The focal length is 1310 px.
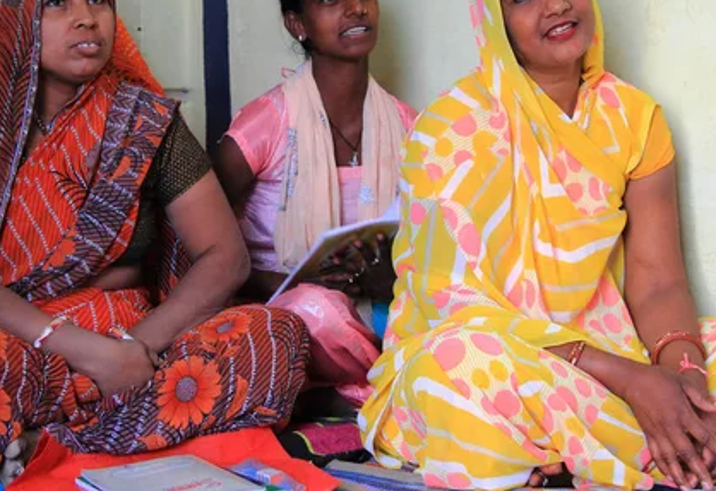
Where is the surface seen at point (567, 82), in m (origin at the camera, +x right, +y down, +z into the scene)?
(0.51, -0.40, 3.20)

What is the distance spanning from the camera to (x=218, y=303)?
331 cm

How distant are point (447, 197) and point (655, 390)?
64cm

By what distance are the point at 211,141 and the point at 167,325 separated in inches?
65.4

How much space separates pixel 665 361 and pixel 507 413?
0.50m

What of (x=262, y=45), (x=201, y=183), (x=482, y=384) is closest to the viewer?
(x=482, y=384)

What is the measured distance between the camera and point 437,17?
13.0 feet

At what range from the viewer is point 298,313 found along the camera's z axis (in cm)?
346

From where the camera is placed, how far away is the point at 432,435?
2.81m

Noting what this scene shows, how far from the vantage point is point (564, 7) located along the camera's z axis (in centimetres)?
307

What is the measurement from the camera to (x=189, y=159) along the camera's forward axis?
3.33m

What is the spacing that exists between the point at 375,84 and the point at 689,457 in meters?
1.67

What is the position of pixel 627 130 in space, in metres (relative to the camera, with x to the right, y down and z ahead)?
(0.64, -0.27, 3.14)

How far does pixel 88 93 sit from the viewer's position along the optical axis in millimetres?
3278

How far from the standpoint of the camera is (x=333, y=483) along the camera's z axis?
9.18 ft

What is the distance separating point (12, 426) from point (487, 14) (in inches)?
57.6

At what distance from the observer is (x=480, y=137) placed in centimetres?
304

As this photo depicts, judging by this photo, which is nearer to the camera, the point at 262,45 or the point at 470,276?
the point at 470,276

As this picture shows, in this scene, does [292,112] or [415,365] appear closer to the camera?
[415,365]

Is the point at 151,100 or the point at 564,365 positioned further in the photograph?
the point at 151,100

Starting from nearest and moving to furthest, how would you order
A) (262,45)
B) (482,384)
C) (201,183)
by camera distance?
(482,384) → (201,183) → (262,45)

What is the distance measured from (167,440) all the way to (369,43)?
1.42 metres

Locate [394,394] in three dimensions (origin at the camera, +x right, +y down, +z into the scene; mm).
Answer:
(83, 336, 2960)
